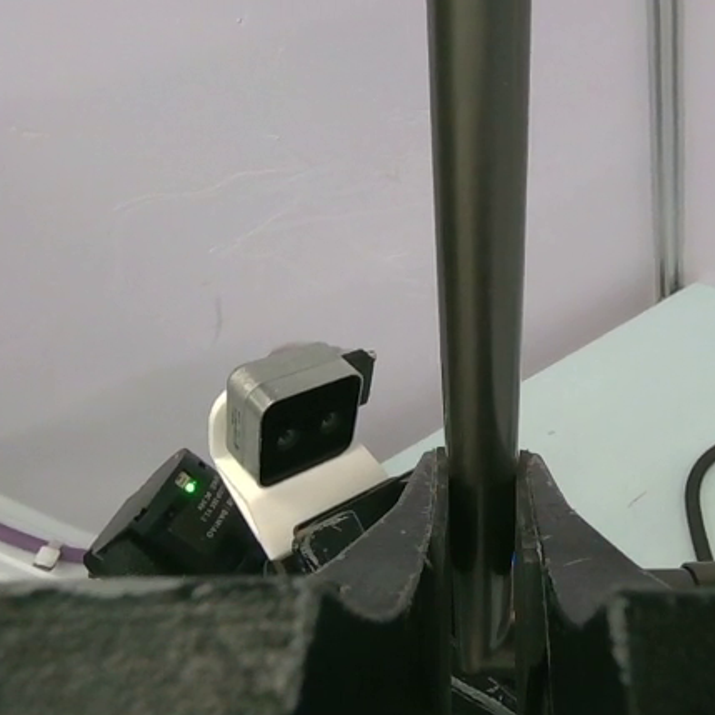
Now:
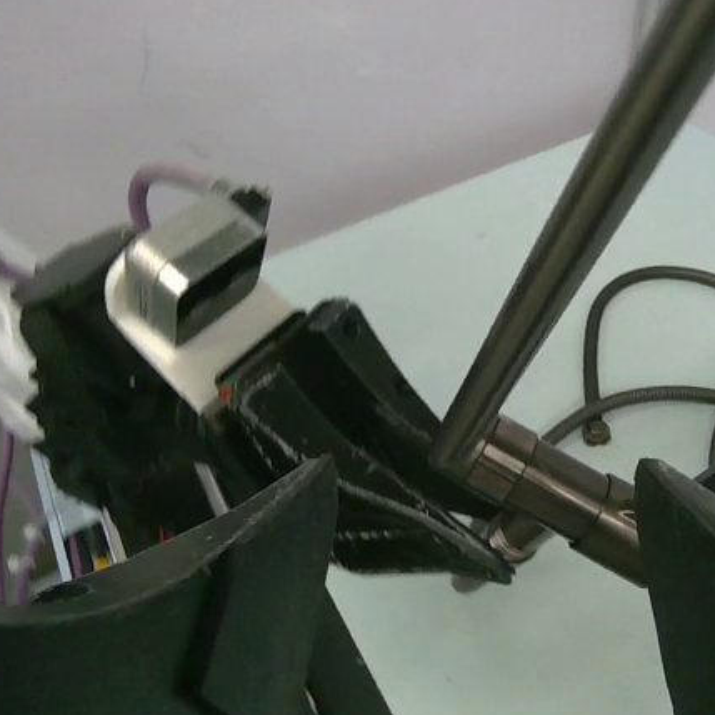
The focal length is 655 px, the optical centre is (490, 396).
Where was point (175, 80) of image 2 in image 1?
[247, 334]
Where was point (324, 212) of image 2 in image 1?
[389, 433]
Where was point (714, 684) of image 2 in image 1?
on the gripper
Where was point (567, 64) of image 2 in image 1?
[601, 261]
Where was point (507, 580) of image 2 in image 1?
moved
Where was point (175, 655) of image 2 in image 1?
on the gripper
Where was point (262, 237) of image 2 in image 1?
moved
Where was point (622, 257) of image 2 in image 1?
[702, 431]
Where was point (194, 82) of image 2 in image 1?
[263, 333]
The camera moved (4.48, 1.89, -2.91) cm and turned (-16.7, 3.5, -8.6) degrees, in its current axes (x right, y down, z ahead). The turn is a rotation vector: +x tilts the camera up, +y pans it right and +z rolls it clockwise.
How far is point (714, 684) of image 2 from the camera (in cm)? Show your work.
In image 1: it moves with the camera, so can't triangulate
Estimated depth ~ 9.5 cm
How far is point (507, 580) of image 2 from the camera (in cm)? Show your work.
In image 1: it moved, so can't triangulate
Estimated depth ~ 25.7 cm
